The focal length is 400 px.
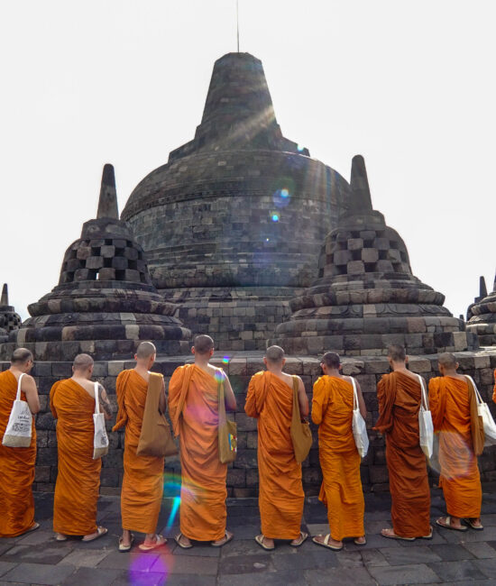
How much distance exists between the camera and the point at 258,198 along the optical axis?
15.7m

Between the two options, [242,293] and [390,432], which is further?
[242,293]

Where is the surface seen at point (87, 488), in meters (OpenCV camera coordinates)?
(-1.74, 2.12, 4.38)

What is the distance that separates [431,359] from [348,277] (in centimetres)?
270

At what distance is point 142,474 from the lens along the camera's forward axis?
4.19 m

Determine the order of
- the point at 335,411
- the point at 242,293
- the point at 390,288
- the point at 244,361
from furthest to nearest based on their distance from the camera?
1. the point at 242,293
2. the point at 390,288
3. the point at 244,361
4. the point at 335,411

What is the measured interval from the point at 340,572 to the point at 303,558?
1.27 ft

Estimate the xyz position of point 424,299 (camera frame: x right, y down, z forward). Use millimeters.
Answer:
(3469, 133, 7930)

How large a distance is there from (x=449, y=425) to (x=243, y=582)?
2769 millimetres

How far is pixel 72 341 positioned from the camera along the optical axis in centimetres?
700

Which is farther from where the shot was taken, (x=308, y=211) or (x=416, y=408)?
(x=308, y=211)

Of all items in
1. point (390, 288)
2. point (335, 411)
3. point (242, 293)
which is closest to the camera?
point (335, 411)

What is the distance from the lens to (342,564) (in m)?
3.69

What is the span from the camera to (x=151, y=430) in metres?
4.14

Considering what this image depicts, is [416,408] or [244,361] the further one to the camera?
[244,361]

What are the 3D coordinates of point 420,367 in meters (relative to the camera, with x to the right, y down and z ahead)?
(2.58, 1.11, 6.02)

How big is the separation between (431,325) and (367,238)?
2.30 metres

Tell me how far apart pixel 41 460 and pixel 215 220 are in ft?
36.3

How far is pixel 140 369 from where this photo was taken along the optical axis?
14.5ft

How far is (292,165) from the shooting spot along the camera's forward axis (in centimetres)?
1650

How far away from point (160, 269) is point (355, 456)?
1178 cm

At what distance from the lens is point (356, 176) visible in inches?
373

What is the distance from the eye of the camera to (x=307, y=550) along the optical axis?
13.0 ft
